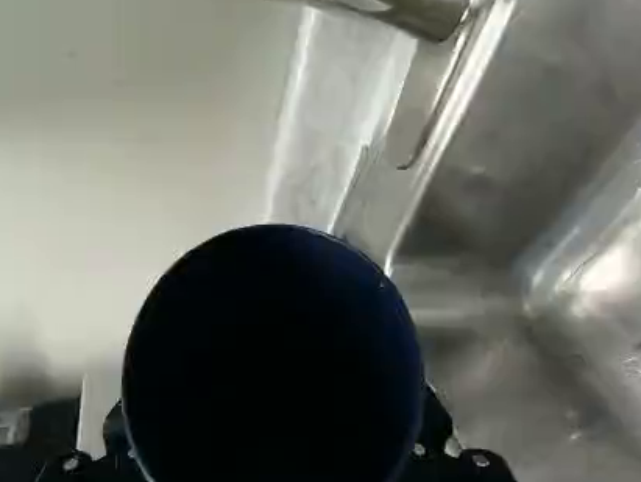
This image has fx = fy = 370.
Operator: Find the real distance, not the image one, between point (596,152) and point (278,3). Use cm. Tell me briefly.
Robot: Looks like 32.2 cm.
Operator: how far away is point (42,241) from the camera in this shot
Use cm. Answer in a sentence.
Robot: The camera is 41.0 cm from point (42,241).
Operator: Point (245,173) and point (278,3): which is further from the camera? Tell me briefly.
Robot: Point (245,173), by depth.
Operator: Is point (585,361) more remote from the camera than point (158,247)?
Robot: No
